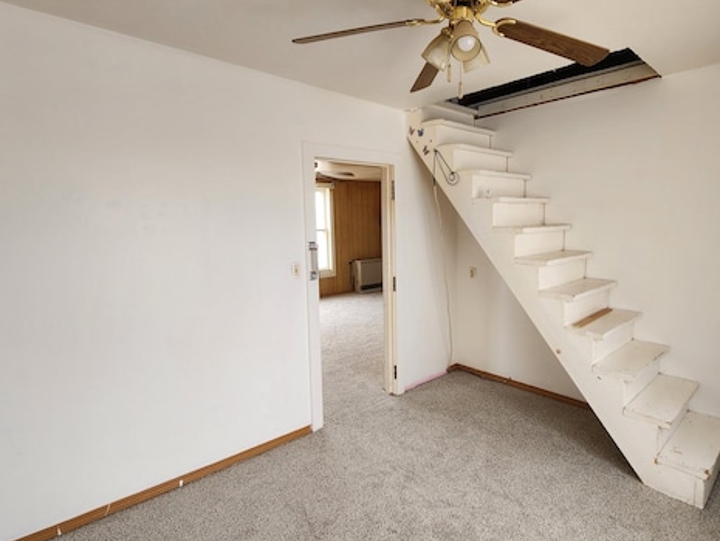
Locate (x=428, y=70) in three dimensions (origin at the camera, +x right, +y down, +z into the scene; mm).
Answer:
(304, -860, 1754)

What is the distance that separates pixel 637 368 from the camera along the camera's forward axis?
7.17 feet

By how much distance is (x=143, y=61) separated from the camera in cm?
217

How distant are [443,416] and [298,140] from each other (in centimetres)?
218

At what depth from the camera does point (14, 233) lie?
1936 millimetres

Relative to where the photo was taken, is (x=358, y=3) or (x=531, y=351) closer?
(x=358, y=3)

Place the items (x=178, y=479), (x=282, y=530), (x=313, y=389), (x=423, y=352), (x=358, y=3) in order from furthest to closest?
(x=423, y=352) → (x=313, y=389) → (x=178, y=479) → (x=282, y=530) → (x=358, y=3)

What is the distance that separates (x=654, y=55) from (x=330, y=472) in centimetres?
295

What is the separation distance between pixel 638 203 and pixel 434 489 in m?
2.23

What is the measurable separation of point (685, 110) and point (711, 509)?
7.28 feet

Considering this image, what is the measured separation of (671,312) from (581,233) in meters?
0.80

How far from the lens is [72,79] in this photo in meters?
2.02

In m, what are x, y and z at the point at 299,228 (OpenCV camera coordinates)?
(-0.37, -0.27, 2.73)

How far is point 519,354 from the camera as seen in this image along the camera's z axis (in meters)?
3.41

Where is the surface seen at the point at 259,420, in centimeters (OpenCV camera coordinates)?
(-61, 94, 266)

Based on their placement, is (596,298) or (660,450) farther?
(596,298)

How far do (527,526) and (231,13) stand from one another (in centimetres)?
265

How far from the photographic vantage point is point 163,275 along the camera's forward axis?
228cm

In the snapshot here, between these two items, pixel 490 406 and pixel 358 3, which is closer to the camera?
pixel 358 3

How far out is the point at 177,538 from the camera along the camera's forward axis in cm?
201

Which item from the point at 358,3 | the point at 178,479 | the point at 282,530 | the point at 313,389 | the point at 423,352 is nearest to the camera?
the point at 358,3

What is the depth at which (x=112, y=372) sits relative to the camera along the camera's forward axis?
2178 millimetres

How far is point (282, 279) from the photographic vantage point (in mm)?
2686
